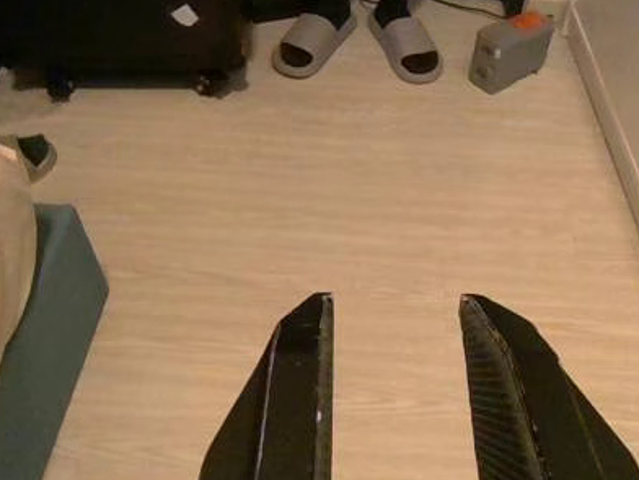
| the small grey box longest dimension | 19 centimeters |
